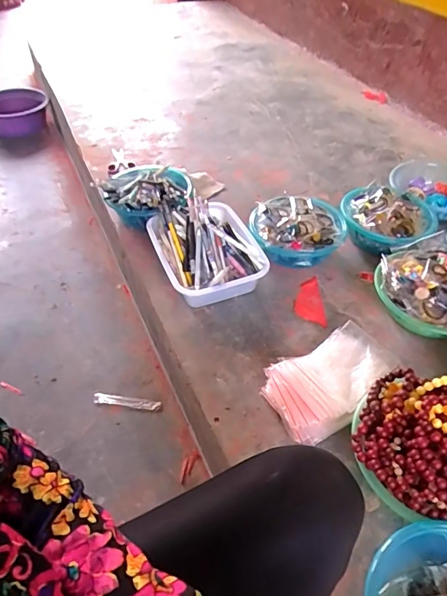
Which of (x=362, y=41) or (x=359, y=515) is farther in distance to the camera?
(x=362, y=41)

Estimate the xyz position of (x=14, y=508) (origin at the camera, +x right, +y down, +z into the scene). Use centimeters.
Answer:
(-15.1, 15.2, 32.0)

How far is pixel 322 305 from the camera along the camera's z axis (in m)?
0.946

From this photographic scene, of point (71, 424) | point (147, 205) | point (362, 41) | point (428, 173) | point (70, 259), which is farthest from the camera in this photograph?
point (362, 41)

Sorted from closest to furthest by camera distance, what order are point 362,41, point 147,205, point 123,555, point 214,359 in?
point 123,555 → point 214,359 → point 147,205 → point 362,41

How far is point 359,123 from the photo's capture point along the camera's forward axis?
5.155 ft

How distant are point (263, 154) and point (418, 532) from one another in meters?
1.123

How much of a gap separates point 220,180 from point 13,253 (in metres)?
0.685

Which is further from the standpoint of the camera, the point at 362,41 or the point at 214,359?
the point at 362,41

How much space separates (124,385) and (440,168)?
101.6cm

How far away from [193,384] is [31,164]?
132.9cm

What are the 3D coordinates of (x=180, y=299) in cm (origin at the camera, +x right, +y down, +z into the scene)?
(-9.6, 0.4, 97.6)

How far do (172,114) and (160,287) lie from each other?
33.71 inches

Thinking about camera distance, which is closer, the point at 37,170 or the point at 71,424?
the point at 71,424

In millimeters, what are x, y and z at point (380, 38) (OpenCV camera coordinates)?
(578, -953, 1630)

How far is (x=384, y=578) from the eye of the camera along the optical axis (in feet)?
1.911

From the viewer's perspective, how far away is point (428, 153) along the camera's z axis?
145.8 centimetres

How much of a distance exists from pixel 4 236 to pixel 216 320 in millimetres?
892

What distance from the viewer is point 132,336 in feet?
3.771

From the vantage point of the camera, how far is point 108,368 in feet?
3.512

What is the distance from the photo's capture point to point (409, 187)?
121.8 centimetres

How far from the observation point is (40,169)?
1734mm

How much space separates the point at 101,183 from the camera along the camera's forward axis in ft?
3.568
